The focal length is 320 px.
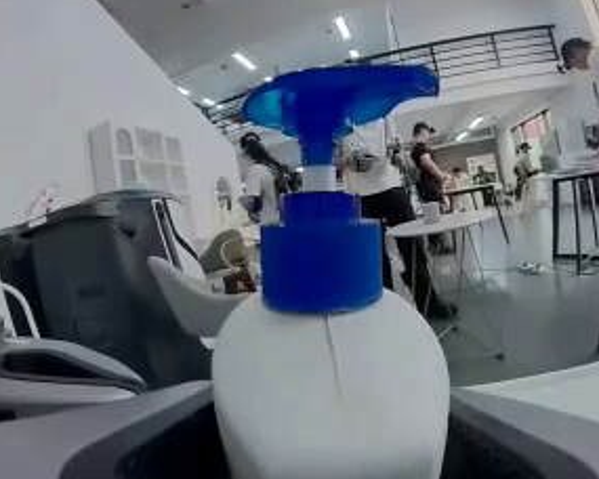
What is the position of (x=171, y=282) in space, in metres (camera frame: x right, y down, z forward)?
(-0.382, 0.128, 0.920)

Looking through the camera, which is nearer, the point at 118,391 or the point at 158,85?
the point at 118,391

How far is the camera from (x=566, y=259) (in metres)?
2.072

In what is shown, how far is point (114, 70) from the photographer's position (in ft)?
8.912

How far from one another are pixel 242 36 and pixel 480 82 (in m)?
4.882

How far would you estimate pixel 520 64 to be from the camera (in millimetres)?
4556

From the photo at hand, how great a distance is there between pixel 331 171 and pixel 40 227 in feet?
4.940

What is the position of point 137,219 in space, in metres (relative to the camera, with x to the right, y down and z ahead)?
(-0.658, -0.079, 1.234)

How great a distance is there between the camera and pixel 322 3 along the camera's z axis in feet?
17.680

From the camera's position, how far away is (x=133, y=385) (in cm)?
14.6

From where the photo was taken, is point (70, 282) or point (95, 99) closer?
point (70, 282)

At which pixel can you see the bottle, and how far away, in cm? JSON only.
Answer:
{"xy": [333, 423], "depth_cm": 6.1}

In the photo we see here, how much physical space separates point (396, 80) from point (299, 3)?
7.149 m

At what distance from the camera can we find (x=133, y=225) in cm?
120.6

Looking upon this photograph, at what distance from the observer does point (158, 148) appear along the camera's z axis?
300.4 centimetres

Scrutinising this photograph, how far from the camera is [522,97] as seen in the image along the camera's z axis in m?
5.066

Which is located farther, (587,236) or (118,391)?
(587,236)

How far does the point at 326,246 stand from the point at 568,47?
2.697 metres
